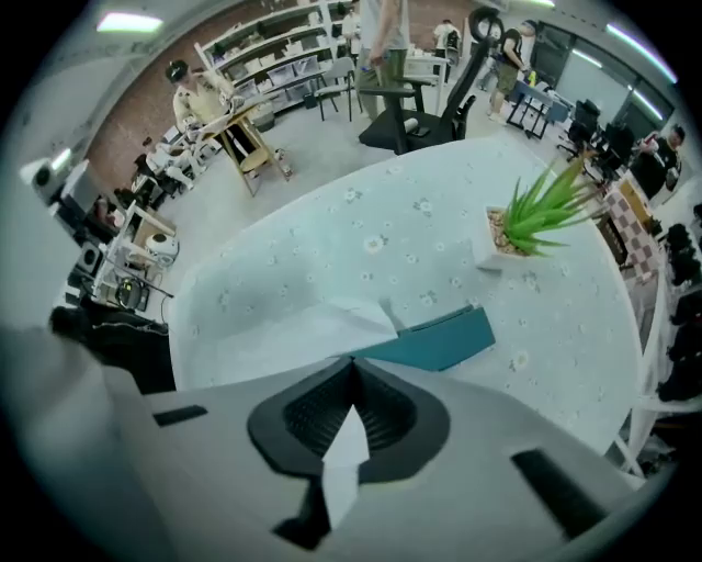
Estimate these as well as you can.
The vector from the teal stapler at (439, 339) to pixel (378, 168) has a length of 0.234 metres.
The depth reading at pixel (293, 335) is 0.159 metres.
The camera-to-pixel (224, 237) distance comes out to 1.354 metres.
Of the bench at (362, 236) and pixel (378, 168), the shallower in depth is the bench at (362, 236).
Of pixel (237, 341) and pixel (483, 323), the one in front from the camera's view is pixel (483, 323).
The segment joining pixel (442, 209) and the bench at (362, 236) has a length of 0.104 metres.
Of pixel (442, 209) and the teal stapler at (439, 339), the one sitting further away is pixel (442, 209).
